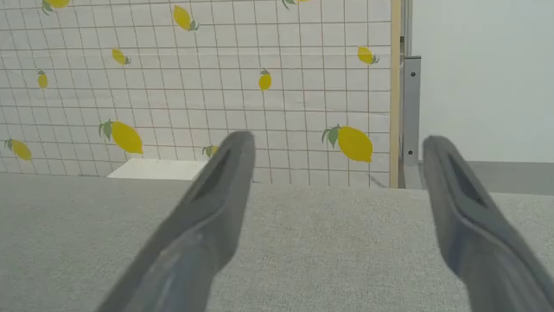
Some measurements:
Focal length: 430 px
Prompt: Range to pixel (329, 112)?
Response: 98.6 centimeters

Prompt: How much extra distance from the camera does pixel (42, 108) have compared with pixel (377, 282)?
Response: 85.3 centimeters

Prompt: i need the depth for pixel (418, 280)
Response: 34.3 centimeters

